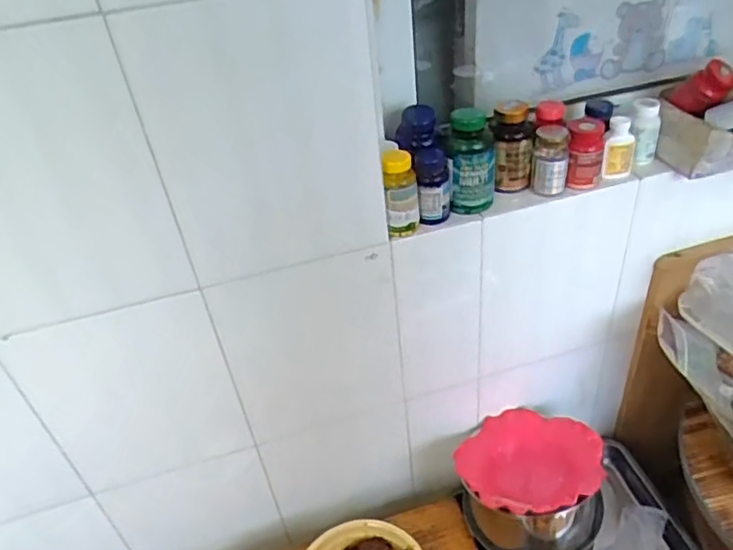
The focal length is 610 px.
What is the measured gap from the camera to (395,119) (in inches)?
33.74

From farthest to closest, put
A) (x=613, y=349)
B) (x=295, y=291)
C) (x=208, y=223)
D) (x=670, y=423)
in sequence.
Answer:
(x=670, y=423)
(x=613, y=349)
(x=295, y=291)
(x=208, y=223)

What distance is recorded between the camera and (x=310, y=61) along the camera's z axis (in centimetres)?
67.9

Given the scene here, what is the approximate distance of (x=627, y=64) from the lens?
957 millimetres

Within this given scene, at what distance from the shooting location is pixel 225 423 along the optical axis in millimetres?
991

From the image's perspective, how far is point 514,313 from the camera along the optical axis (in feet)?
3.324

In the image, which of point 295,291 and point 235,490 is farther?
point 235,490

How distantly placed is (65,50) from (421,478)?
3.132ft

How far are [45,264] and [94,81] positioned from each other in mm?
229

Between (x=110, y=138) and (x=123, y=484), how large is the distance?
1.922ft

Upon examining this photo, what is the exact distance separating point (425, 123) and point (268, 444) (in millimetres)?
592

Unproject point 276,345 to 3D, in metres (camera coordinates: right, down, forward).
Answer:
(-0.135, 0.107, 0.929)

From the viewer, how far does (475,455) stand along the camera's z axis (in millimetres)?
1074

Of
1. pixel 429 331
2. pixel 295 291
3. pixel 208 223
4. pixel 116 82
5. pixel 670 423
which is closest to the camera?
pixel 116 82

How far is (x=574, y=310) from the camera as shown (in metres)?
1.030

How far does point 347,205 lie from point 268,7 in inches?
10.58

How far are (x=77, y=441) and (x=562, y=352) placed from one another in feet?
2.622

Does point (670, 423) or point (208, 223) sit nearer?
point (208, 223)

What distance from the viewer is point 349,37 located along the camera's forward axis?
685mm

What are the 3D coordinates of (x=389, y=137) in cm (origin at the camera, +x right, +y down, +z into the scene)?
(3.4, -19.6, 86.5)

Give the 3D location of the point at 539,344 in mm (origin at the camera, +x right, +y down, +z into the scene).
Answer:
(305, 123, 1061)

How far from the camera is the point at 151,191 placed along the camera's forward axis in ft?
2.319

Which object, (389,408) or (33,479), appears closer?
(33,479)
